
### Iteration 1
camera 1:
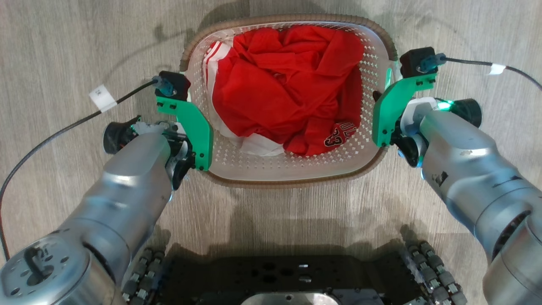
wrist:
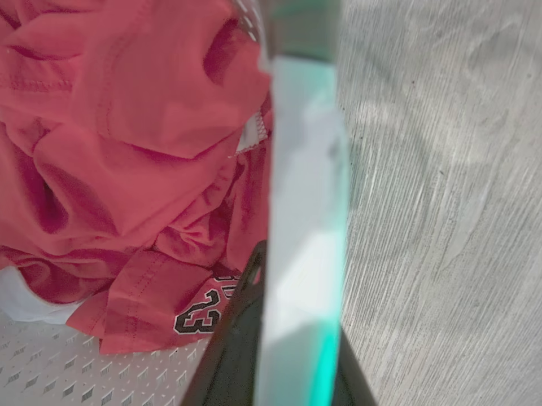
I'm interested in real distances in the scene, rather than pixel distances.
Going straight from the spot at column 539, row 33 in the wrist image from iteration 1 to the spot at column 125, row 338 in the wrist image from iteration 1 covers 339 mm.

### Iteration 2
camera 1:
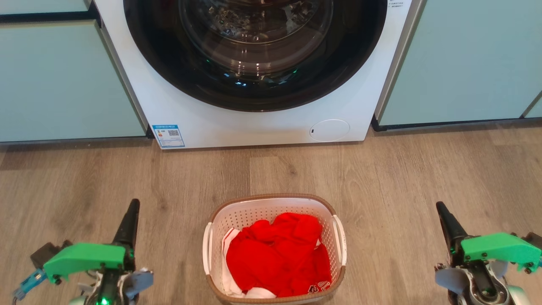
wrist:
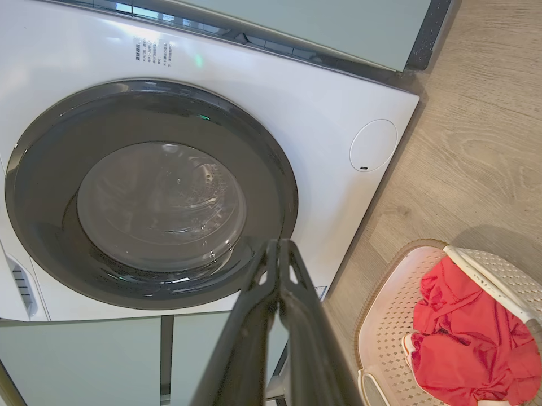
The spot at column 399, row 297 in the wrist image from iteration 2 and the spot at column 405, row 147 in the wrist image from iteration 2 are 328 mm apart.
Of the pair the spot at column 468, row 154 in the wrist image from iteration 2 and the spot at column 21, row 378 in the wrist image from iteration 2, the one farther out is the spot at column 21, row 378 in the wrist image from iteration 2.
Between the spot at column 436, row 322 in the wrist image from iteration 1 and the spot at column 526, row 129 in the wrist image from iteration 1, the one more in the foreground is the spot at column 526, row 129 in the wrist image from iteration 1.
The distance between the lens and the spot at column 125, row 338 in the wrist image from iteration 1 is 201 mm.
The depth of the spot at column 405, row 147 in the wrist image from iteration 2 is 605 mm.
